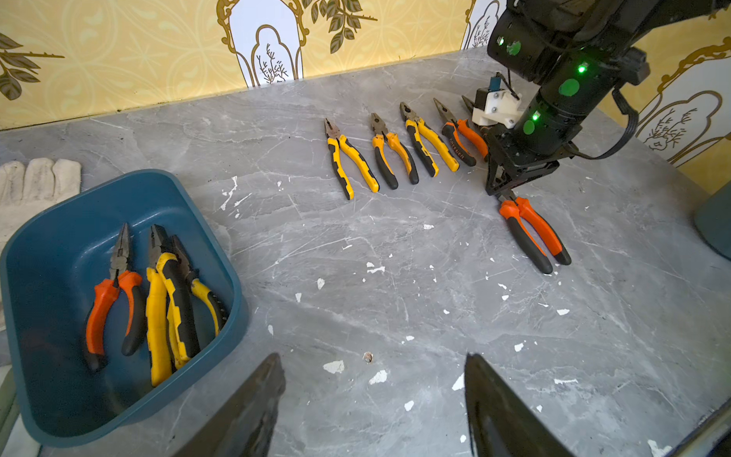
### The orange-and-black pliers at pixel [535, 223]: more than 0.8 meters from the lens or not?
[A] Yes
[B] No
[B]

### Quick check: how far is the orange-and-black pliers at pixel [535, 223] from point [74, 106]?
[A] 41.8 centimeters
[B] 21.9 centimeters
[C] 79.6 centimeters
[C]

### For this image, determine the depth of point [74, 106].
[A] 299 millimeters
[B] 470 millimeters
[B]

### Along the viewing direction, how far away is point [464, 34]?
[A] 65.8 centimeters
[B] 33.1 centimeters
[A]

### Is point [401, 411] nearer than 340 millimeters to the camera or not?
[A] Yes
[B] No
[A]

